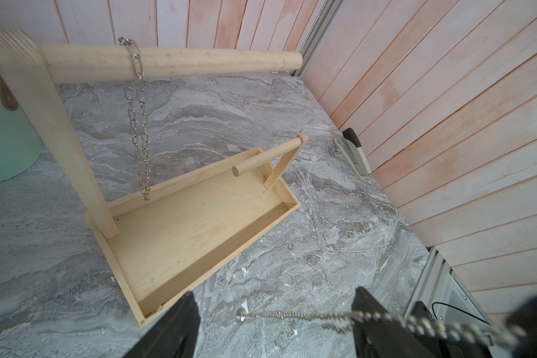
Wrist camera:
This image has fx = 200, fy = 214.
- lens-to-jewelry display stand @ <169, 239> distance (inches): 12.0
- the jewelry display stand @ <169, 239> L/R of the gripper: left
